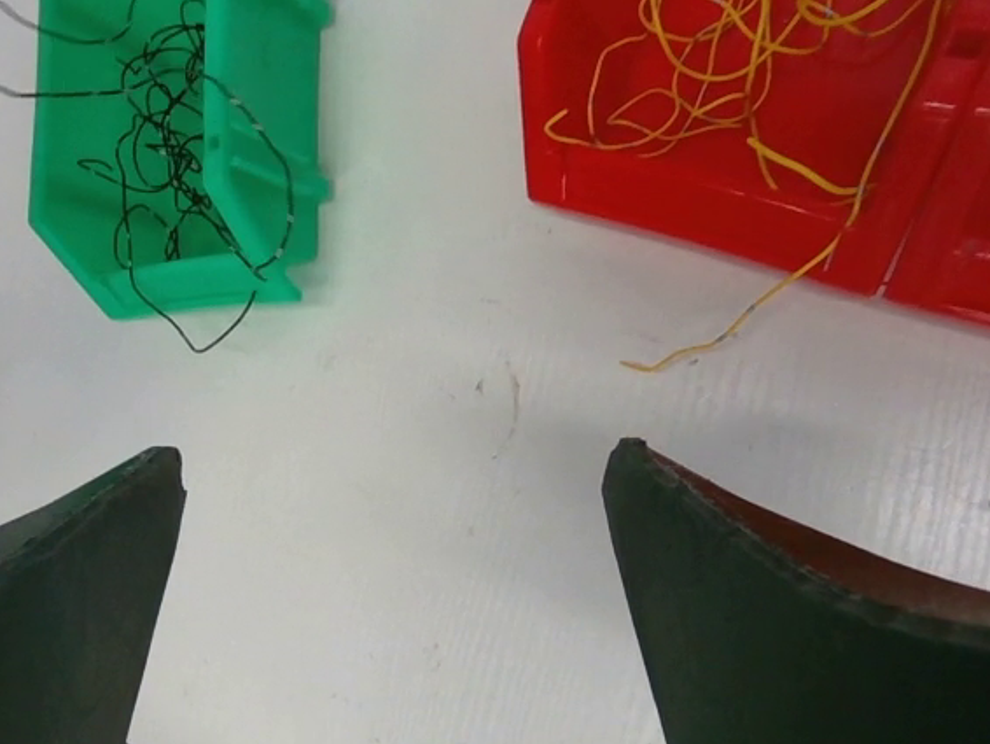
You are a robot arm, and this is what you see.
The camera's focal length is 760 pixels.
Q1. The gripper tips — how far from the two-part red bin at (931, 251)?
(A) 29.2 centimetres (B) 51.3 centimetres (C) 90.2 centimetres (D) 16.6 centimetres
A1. (D)

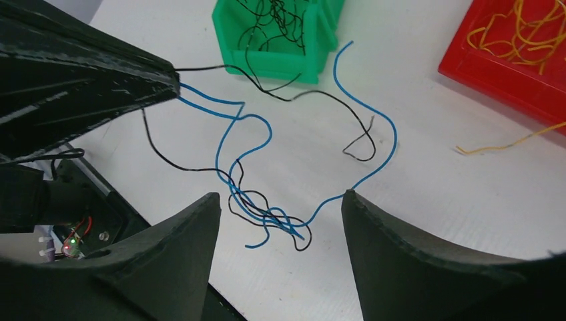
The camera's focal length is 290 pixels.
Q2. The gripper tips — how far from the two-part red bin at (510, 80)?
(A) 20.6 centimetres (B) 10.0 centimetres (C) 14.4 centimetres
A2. (A)

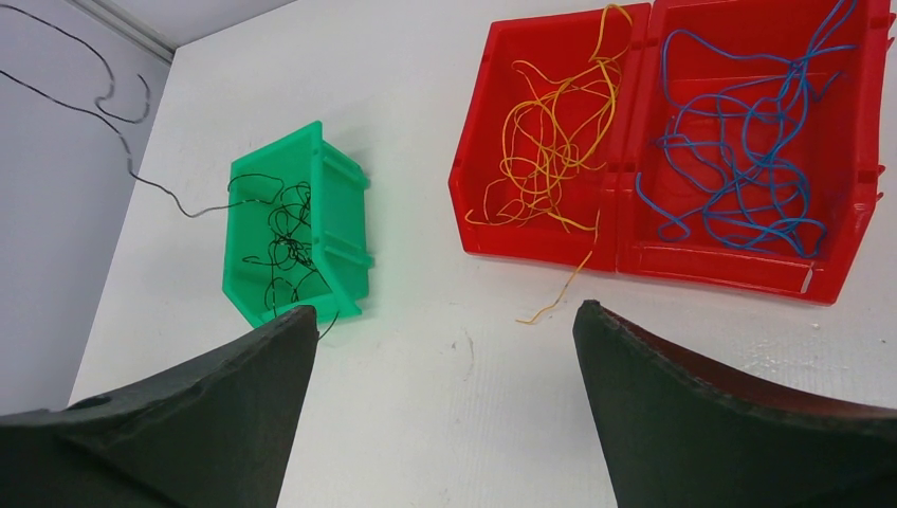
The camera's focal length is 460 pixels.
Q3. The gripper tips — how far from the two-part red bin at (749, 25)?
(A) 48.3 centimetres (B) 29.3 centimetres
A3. (B)

